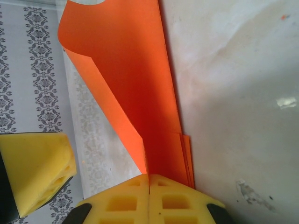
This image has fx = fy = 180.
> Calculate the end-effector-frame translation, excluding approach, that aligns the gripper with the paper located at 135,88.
8 millimeters to the left and 42 millimeters up should do it.
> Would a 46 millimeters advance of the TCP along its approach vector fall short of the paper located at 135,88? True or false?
false
